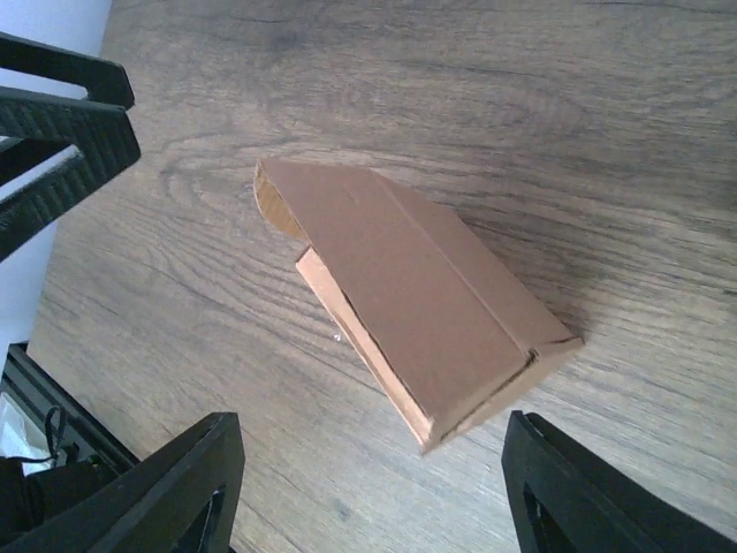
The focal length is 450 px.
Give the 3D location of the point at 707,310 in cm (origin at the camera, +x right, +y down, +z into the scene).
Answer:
(16.5, 1.6, 21.5)

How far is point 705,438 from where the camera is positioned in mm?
211

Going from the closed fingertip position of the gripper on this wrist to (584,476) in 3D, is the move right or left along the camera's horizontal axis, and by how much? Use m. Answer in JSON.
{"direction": "right", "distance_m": 0.031}

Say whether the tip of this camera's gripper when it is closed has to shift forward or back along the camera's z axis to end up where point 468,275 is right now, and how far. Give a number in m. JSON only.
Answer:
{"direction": "forward", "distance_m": 0.092}

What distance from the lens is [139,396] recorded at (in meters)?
0.46

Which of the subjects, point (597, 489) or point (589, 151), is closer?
point (597, 489)

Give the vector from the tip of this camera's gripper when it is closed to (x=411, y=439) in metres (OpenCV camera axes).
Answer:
(0.028, 0.072, 0.196)

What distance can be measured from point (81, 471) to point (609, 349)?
1.589 ft

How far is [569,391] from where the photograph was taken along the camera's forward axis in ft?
0.80

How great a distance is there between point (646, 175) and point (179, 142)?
41.8 cm

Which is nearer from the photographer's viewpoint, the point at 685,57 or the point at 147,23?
the point at 685,57

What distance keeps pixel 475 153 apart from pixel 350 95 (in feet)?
0.39

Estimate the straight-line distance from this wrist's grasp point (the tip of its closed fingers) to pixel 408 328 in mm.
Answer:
51

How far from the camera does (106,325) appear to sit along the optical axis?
503mm

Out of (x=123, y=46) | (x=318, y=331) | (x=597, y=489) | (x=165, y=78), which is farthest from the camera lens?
(x=123, y=46)

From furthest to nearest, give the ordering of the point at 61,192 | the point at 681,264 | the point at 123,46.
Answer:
1. the point at 123,46
2. the point at 681,264
3. the point at 61,192

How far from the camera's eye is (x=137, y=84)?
517 millimetres

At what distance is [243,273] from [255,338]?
0.189 ft

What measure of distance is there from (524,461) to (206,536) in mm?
63

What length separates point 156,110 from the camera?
0.49m

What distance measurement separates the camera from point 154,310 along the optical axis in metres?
0.46

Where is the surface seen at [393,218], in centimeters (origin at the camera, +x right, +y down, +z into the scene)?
(1.1, -2.4, 18.4)

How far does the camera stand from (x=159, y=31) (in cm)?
50.3

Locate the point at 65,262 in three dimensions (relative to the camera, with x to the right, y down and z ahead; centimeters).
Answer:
(-38.7, -1.8, 57.1)

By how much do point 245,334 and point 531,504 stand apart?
32.4cm

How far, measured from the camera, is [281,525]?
343 millimetres

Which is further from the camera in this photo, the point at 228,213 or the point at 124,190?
the point at 124,190
